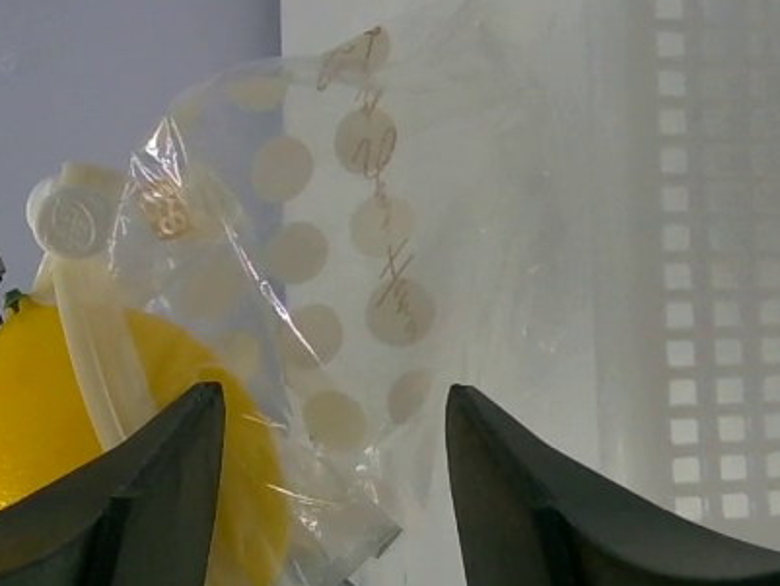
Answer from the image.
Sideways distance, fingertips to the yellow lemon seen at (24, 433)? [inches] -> Left by 2.4 in.
